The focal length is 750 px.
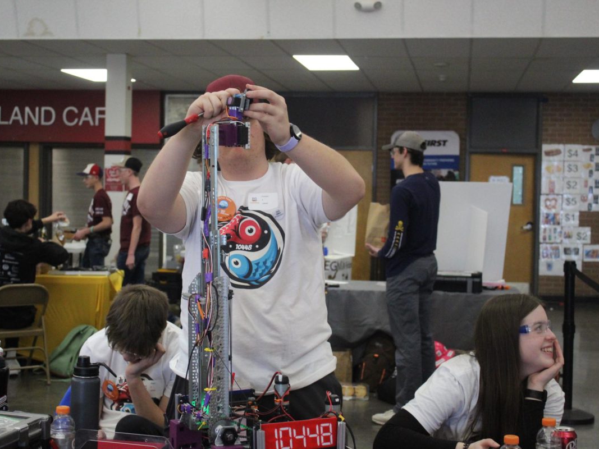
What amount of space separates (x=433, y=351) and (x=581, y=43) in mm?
3724

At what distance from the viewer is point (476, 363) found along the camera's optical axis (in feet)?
6.65

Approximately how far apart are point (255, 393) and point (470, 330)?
3.85 metres

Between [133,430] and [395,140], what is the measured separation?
3094 mm

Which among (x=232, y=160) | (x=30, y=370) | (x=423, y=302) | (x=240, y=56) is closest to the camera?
(x=232, y=160)

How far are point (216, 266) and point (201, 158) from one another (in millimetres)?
306

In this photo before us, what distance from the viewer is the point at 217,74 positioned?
916 cm

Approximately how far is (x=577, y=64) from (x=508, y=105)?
88.2 inches

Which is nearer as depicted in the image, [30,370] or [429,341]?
[429,341]

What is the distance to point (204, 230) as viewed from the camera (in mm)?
1339

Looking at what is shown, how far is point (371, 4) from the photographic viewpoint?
6.61 meters

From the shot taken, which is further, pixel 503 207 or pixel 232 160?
pixel 503 207

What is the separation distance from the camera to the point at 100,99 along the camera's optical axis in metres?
11.0

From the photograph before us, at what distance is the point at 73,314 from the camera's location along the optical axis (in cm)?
576

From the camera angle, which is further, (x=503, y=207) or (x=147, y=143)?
(x=147, y=143)

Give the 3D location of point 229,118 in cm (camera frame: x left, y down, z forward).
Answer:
(13, -20, 139)

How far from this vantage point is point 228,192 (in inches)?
70.6

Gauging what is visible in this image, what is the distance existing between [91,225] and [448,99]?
5329 millimetres

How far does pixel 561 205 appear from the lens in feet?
33.3

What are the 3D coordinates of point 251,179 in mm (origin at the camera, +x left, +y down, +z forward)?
(118, -109, 1824)

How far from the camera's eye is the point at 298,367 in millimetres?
1752

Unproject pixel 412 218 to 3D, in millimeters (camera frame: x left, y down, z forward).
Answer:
(-659, -38, 4368)

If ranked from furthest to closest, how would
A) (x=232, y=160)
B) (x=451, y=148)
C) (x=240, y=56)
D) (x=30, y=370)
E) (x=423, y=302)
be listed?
1. (x=451, y=148)
2. (x=240, y=56)
3. (x=30, y=370)
4. (x=423, y=302)
5. (x=232, y=160)
